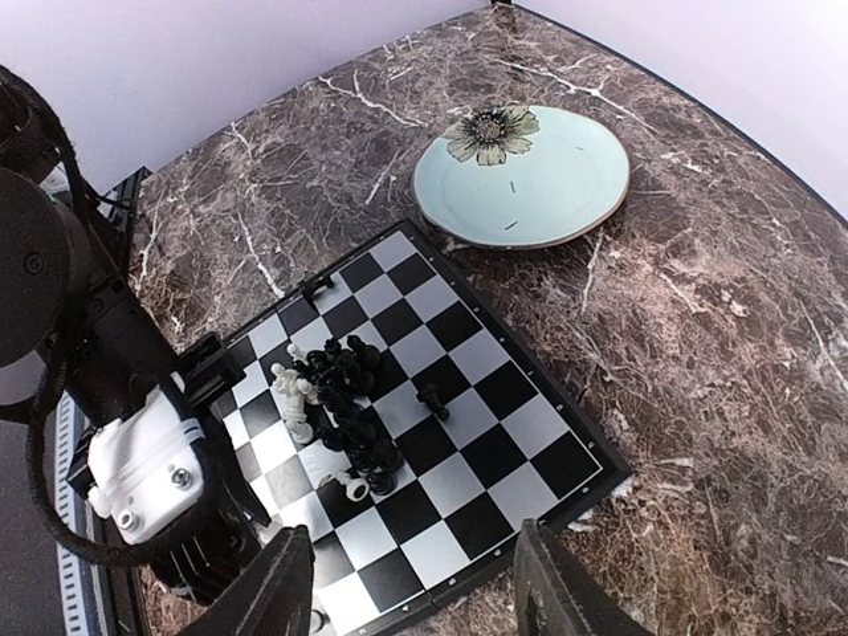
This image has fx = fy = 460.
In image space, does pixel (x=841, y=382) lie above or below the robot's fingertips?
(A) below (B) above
(B)
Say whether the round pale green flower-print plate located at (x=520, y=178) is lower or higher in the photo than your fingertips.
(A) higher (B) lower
(A)
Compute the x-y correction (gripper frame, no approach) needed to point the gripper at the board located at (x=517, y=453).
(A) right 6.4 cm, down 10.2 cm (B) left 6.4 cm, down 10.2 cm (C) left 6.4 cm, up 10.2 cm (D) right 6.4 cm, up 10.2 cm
(A)
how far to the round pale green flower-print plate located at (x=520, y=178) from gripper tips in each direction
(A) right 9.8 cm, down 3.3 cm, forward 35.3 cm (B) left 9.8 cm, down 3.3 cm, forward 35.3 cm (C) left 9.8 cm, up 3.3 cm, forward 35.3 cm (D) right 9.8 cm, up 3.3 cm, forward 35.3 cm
(D)
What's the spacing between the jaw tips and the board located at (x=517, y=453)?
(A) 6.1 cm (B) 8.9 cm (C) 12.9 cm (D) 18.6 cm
(D)
